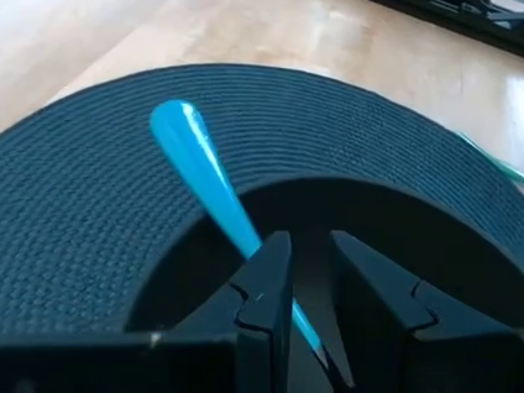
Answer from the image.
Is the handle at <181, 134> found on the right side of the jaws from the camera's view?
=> no
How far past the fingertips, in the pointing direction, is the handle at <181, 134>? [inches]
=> Something like 1.1 inches.
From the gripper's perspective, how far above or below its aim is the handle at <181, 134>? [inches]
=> Moving 1.0 inches up aligns it.
